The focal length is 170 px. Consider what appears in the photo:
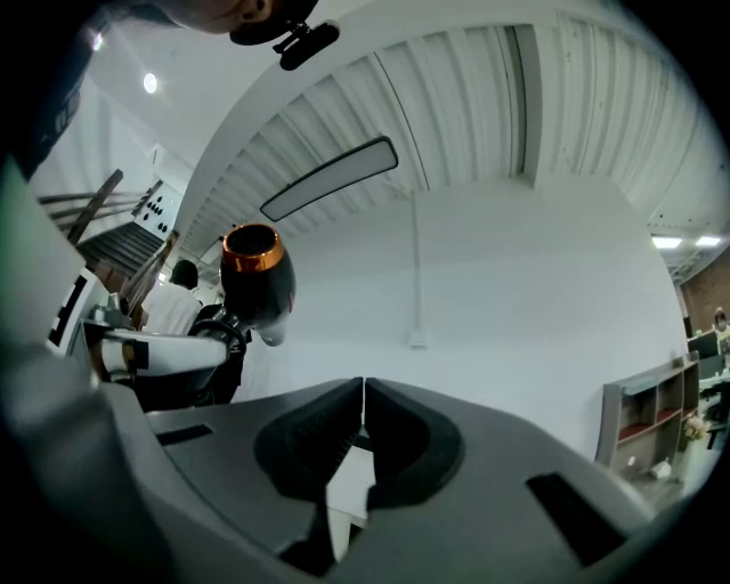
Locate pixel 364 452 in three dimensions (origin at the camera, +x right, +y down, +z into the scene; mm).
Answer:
(-13, 819, 688)

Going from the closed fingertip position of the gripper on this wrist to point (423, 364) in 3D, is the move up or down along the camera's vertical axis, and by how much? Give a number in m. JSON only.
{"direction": "down", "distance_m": 0.321}

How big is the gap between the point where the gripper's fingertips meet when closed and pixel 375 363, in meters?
0.912

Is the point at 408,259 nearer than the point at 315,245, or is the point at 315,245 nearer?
the point at 408,259

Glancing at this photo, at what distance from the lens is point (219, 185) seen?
1.328 metres

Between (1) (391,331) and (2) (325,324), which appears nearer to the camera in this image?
(1) (391,331)

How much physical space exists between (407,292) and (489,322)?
0.486m

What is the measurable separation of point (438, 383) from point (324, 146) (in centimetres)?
174.3

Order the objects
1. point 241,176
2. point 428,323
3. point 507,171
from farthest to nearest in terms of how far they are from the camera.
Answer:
point 241,176
point 507,171
point 428,323

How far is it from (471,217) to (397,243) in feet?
1.835

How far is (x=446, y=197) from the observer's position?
1197 mm

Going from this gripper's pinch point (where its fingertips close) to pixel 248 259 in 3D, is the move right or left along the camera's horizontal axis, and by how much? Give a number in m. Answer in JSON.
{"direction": "left", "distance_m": 0.095}

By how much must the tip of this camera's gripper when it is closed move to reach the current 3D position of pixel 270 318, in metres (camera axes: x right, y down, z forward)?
(-0.099, -0.023, 0.067)

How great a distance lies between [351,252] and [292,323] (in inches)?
31.34

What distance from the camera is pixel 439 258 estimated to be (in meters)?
1.024

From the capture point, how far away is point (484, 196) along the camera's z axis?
103.9 cm

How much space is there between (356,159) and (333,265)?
33.23 inches

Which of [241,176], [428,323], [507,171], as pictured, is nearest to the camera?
[428,323]

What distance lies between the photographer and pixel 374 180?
132.6 cm

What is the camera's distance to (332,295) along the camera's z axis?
131.3 cm

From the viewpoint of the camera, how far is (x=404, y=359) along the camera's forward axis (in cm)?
87.8

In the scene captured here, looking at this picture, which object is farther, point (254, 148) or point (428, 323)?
point (254, 148)

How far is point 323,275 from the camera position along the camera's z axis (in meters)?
1.466

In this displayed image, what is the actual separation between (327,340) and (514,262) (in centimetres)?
127.3

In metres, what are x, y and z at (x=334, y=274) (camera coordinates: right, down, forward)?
(-0.267, -0.144, 1.405)

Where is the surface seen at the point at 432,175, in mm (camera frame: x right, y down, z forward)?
(541, -959, 1206)

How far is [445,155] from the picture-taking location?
104.0 cm
